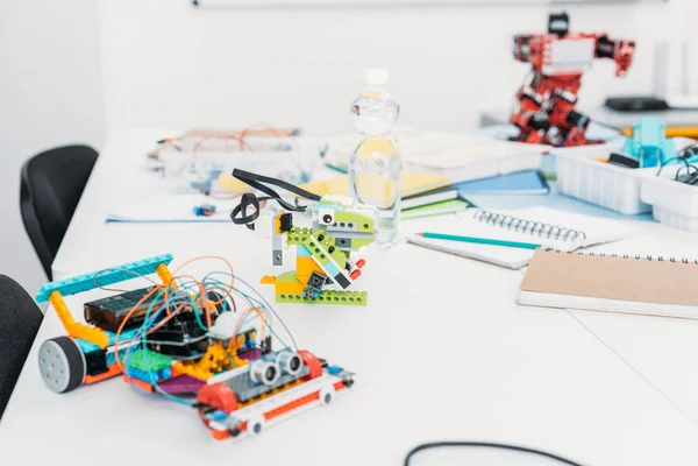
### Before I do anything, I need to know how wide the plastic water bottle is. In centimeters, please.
6

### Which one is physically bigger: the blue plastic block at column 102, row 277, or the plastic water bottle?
plastic water bottle

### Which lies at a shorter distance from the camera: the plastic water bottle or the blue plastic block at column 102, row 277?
blue plastic block

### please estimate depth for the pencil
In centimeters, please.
147

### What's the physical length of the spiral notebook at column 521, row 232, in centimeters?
29

